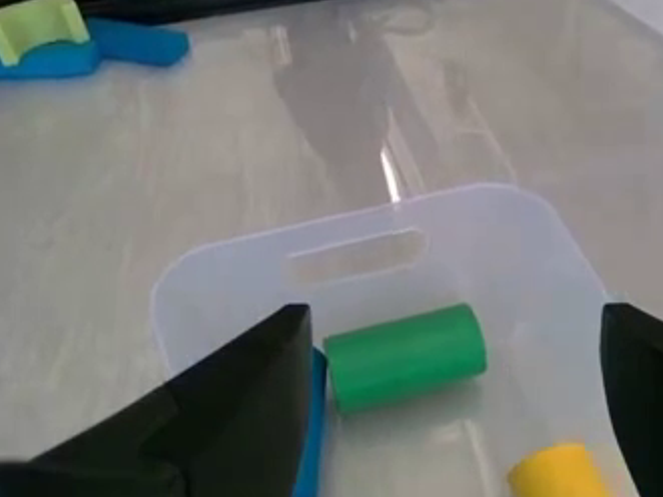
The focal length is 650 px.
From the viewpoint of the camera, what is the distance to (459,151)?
37.5 cm

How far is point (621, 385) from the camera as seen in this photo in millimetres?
93

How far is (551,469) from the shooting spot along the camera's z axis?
8.19 inches

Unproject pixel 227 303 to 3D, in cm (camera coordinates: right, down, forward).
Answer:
(-3.6, 1.9, 23.7)

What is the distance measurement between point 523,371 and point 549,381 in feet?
0.04

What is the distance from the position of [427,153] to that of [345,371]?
17.6 centimetres

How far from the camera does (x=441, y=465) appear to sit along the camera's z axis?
246mm

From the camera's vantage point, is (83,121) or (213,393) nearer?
(213,393)

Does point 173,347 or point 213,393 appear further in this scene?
point 173,347

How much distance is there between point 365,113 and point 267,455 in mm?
350

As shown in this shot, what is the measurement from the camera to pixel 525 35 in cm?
45.9

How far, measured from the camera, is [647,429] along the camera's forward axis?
0.09 meters

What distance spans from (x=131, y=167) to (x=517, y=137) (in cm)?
23.2

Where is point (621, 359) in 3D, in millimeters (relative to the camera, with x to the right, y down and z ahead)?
(43, 17, 93)

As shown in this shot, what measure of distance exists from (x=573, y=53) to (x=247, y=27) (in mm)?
248

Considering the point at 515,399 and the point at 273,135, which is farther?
the point at 273,135

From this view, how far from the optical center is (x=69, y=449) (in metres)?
0.06

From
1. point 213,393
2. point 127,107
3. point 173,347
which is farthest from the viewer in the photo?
point 127,107

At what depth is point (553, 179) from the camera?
1.148 ft

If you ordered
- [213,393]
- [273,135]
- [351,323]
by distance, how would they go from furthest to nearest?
[273,135], [351,323], [213,393]

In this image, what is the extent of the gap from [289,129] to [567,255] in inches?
9.13

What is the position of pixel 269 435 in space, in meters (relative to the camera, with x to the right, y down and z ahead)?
(-0.007, 0.023, 0.080)

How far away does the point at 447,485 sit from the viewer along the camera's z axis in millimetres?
241
